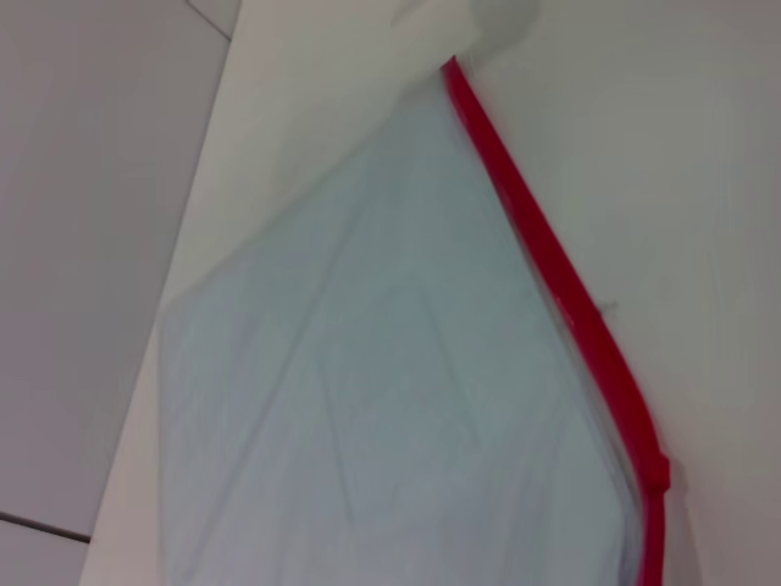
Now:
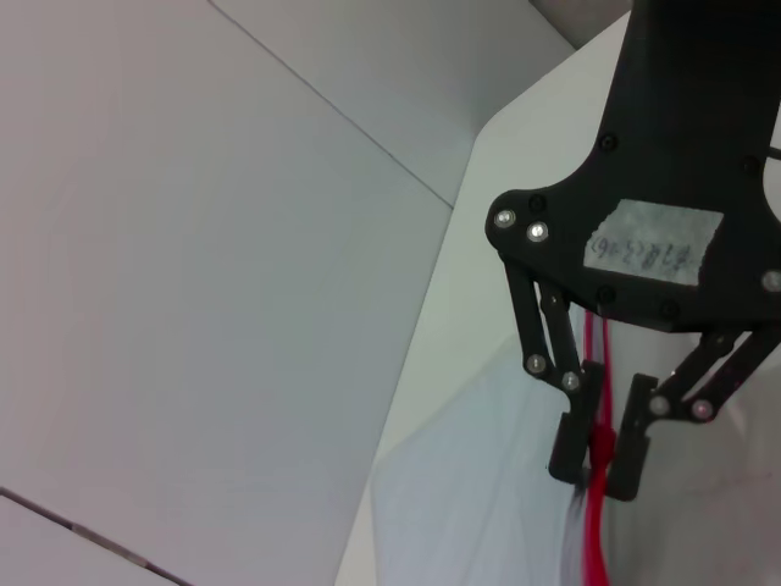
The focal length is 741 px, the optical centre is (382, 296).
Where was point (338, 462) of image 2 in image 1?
[109, 332]
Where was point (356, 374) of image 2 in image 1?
[125, 232]
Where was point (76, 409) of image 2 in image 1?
out of view
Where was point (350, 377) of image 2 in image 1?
[117, 237]
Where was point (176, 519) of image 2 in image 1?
out of view
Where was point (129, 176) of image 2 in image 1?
out of view
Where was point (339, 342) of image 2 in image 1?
[100, 196]
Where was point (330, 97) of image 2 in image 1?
out of view
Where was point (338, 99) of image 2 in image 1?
out of view
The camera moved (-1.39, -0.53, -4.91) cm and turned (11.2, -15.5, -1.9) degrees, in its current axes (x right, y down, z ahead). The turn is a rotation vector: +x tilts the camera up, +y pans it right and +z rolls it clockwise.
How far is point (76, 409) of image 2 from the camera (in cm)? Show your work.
Match in image 1: out of view, so can't triangulate
Estimated depth ≈ 47.5 cm
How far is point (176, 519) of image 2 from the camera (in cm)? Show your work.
Match in image 1: out of view, so can't triangulate
Estimated depth ≈ 50.2 cm
